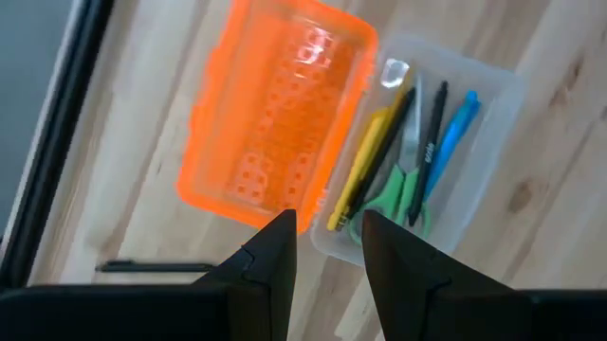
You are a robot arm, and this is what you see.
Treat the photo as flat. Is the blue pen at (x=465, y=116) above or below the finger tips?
Above.
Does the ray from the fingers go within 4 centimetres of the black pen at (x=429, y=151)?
Nope.
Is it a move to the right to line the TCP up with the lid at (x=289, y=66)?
Nope.
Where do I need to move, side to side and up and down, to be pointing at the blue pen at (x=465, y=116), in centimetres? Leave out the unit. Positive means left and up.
[-14.1, 0.6]
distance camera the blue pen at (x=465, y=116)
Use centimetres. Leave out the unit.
29.2
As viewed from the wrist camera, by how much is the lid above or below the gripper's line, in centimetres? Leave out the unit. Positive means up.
5.1
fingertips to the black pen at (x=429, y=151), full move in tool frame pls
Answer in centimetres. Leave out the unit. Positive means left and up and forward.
[-10.6, -2.4, 18.3]
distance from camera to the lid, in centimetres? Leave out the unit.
31.0
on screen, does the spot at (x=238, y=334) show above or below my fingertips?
Below.
